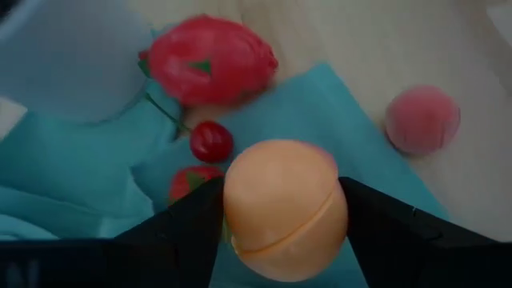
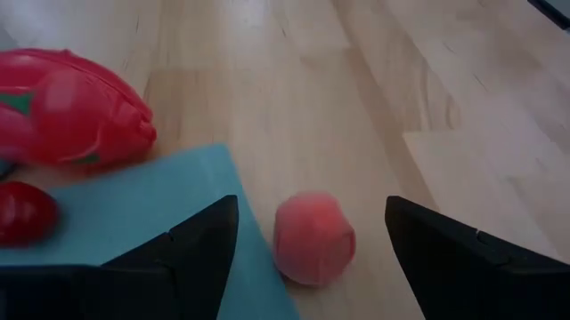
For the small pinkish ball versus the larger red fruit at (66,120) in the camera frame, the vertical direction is down.
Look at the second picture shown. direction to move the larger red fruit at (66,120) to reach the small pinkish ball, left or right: right
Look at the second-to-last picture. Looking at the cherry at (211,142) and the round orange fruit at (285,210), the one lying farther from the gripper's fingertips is the cherry.
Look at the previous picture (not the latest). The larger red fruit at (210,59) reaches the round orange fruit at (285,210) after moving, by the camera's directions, 0.032 meters to the right, 0.063 meters down and 0.043 meters back.
